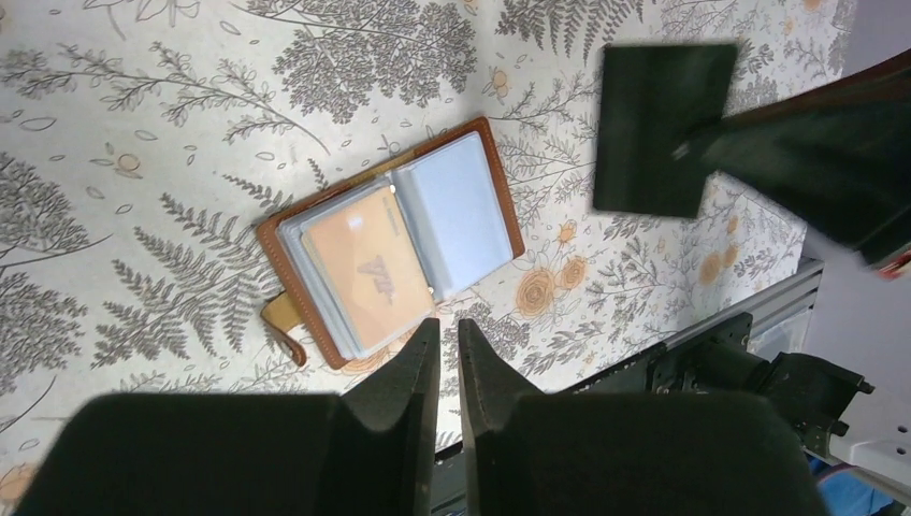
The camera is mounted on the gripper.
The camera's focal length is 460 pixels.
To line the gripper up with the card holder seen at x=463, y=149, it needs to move 5 mm right.
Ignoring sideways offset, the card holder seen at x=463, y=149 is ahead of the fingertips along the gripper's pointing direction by 156 mm.
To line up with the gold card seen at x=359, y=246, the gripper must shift left.
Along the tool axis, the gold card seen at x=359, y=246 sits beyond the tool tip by 92 mm.
